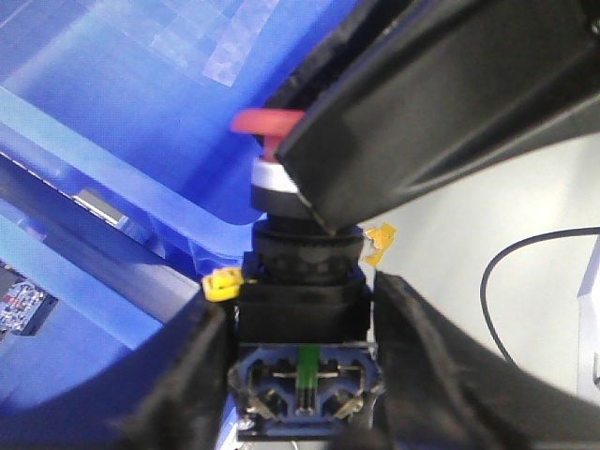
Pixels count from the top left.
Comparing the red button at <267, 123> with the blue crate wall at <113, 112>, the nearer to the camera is the red button.
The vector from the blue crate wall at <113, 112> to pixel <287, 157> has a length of 35.6 centimeters.
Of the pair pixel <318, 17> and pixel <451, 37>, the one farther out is pixel <318, 17>.
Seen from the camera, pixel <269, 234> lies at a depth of 10.8 centimeters.
